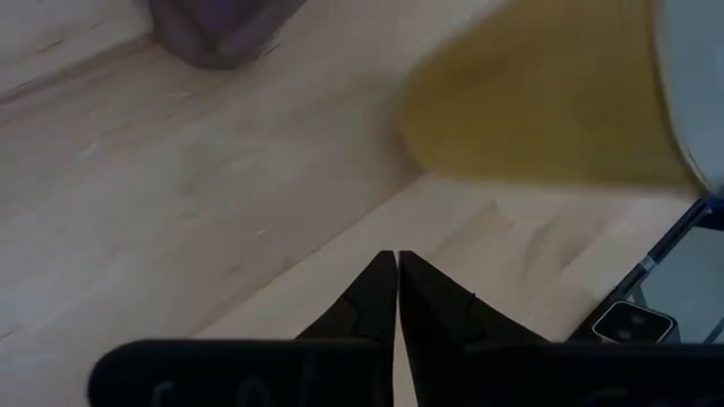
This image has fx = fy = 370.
Check if pixel (518, 164) is closer to camera than the mug at (543, 103).
1: No
2: Yes
1
Pick the nearer of pixel (578, 262) and pixel (210, 259).
1: pixel (210, 259)
2: pixel (578, 262)
1
What distance is there between the mug at (543, 103) and pixel (583, 163)?
1: 1.0 inches
2: 4.3 inches
3: 0.5 inches
4: 2.1 inches
1
closer one? pixel (32, 71) / pixel (591, 202)
1: pixel (32, 71)
2: pixel (591, 202)
1
How far back from the lens is pixel (45, 119)?
1: 6.4 inches
2: 3.1 inches
1
How far back from the lens is pixel (583, 163)?
1: 18.6 inches
2: 9.7 inches
3: 35.5 inches
4: 5.1 inches
4
